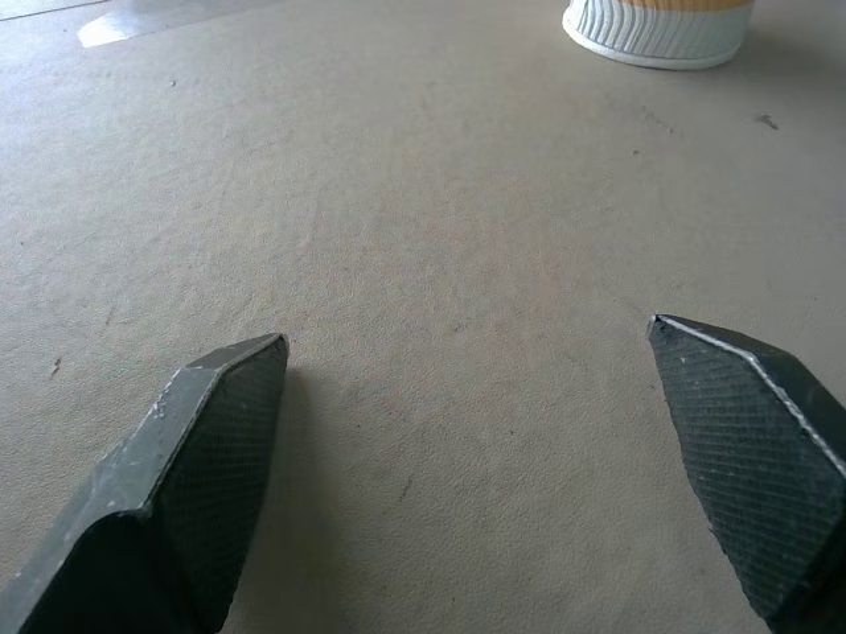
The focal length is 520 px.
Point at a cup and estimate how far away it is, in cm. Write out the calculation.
Position in the image: (656, 28)
Edges: (569, 35), (744, 35)
Span in the image = 744 - 569 = 175 px
Physical span ≈ 6.5 cm
Distance from the camera = focal length * physical span / span in the image = 520 * 6.5 / 175 = 19.3 cm
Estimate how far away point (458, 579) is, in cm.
8.3
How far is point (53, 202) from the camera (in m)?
0.135
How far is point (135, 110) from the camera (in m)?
0.164
